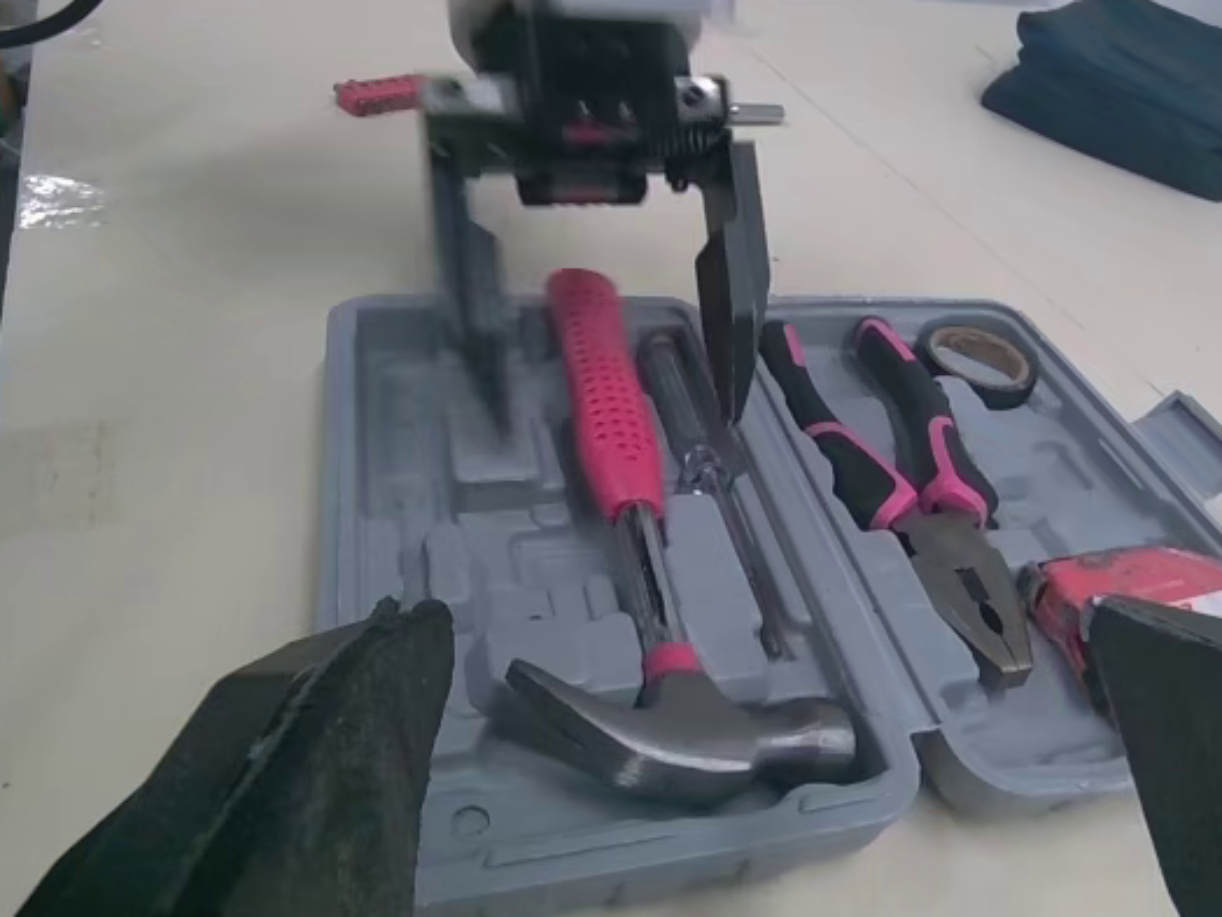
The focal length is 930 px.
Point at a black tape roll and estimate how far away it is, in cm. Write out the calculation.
Position in the image: (952, 344)
Edges: (919, 346), (1035, 385)
Size in pixels = sqrt((1035 - 919)^2 + (385 - 346)^2) = 122 px
Physical size: about 4.3 cm
Depth = focal length * physical size / size in pixels = 930 * 4.3 / 122 = 32.8 cm
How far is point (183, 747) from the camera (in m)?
0.064
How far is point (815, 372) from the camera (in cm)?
31.2
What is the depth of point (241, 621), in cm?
21.0
